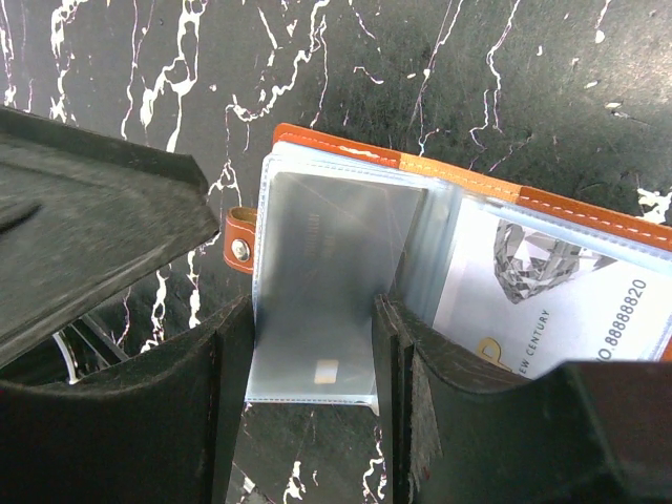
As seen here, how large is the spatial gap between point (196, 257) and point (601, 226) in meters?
0.191

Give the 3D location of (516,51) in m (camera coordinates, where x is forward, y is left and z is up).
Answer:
(0.117, -0.051, 0.058)

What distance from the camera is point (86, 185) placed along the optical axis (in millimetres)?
84

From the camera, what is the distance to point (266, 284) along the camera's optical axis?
13.6cm

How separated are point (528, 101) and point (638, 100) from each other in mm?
26

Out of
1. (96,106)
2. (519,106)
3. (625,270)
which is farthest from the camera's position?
(96,106)

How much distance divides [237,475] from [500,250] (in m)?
0.223

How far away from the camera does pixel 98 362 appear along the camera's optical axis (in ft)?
1.091

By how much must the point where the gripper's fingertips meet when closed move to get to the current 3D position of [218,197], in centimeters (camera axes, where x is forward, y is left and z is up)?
(5.7, 5.1, 4.6)

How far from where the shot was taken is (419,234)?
0.136 meters

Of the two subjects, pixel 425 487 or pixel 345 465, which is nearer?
pixel 425 487

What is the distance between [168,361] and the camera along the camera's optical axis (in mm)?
83

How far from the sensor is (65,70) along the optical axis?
0.878 feet

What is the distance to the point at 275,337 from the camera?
14.4cm

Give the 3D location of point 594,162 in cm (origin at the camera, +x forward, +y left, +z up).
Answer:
(11.2, -7.1, 2.6)

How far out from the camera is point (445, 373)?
76 mm

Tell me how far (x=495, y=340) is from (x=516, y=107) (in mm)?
69

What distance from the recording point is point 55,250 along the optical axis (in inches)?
3.34

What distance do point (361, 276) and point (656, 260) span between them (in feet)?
0.264

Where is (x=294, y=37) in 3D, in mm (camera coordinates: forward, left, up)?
(159, 16, 85)

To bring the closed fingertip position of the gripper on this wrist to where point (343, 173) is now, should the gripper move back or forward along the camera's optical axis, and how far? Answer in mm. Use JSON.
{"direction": "back", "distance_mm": 21}

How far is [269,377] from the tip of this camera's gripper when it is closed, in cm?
3.2

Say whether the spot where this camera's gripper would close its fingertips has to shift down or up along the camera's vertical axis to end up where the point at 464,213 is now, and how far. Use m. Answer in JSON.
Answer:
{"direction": "up", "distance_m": 0.030}

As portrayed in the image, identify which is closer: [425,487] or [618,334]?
[425,487]

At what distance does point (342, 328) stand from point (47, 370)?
29.8 centimetres

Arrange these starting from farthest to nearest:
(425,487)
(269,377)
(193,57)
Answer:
(193,57) > (269,377) > (425,487)

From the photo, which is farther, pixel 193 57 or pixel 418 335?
pixel 193 57
